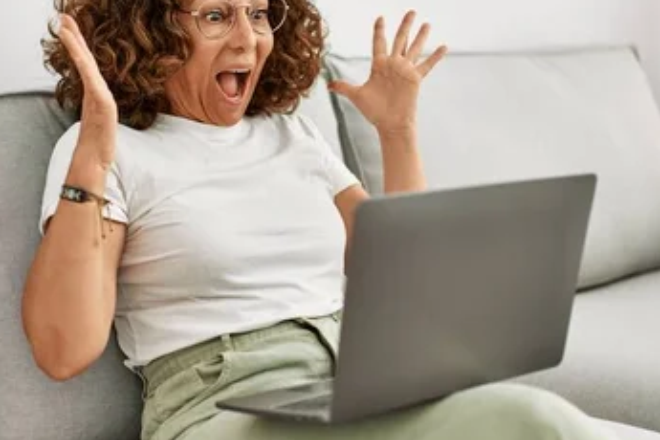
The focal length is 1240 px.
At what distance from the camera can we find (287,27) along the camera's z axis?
1788 mm

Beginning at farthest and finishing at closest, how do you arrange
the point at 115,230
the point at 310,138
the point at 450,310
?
the point at 310,138
the point at 115,230
the point at 450,310

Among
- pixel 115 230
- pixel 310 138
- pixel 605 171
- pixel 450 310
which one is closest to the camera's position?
pixel 450 310

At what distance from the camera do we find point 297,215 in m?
1.64

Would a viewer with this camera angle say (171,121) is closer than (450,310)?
No

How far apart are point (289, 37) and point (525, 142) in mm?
715

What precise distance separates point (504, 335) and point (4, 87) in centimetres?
97

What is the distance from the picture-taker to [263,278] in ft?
5.18

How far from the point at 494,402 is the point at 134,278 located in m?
0.50

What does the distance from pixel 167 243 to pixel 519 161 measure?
37.8 inches

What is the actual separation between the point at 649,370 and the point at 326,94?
2.25ft

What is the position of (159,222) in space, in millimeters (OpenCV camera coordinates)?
(-212, 4, 1537)

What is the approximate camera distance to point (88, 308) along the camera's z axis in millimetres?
1439

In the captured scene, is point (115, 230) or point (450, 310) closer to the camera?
point (450, 310)

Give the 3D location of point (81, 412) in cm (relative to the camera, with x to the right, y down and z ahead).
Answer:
(-32, 25, 159)

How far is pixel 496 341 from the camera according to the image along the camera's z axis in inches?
52.9

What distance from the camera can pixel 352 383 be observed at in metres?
1.23

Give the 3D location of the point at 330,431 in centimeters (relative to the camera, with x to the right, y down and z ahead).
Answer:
(0, 23, 136)

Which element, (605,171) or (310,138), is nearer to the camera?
(310,138)

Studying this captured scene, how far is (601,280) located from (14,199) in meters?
1.25

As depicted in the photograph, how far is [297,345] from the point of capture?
61.0 inches

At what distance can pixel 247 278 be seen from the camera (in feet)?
5.14

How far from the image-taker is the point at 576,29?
3.03 metres
